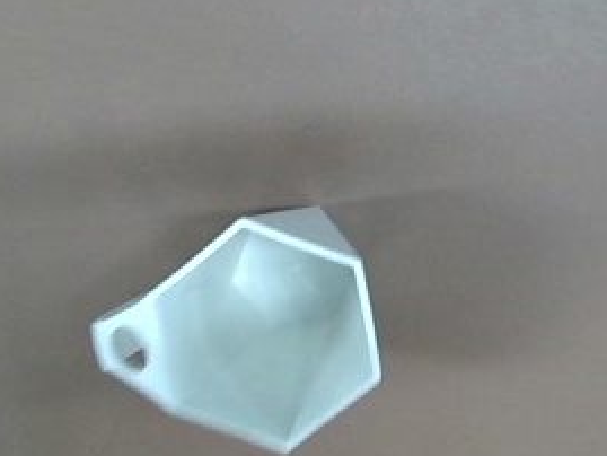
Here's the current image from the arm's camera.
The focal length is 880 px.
Query: how far away is the surface at (x=465, y=362) from the camera in this shot
I need it in cm. Return JSON.
Result: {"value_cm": 40.8}
Query: Estimate the distance between the camera and the surface at (x=479, y=98). I need it in cm. Return JSON.
Result: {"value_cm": 38.5}
Query: please estimate depth for the surface at (x=132, y=57)
I need it in cm. Return JSON.
Result: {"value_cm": 39.9}
Query: Estimate depth: the surface at (x=23, y=231). I need it in cm. Return JSON.
Result: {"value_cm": 41.9}
Query: Taking depth into account, what's the distance between the surface at (x=132, y=57) and the surface at (x=456, y=353), in cm? Return JSON.
Result: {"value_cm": 20.1}
Query: Can you tell if the surface at (x=393, y=296) is more than 70 cm away from the camera? Return JSON.
Result: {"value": false}
Query: How far is the surface at (x=23, y=231) to the surface at (x=465, y=362), in cm? Return JSON.
Result: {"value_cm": 21.4}
